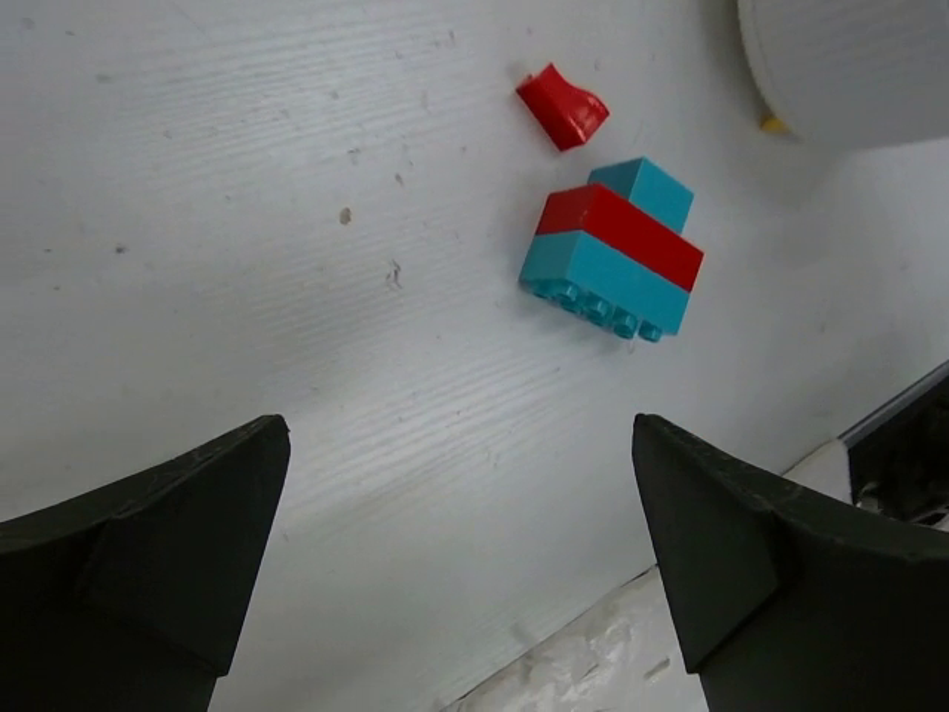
Moving the teal lego at 641,181 away from the photo's centre by pulling: which side is the puller on, left or right? -> right
After a pan to centre the teal lego at 641,181 that stops halfway, on which side of centre does the teal lego at 641,181 remain, right or left? -> right
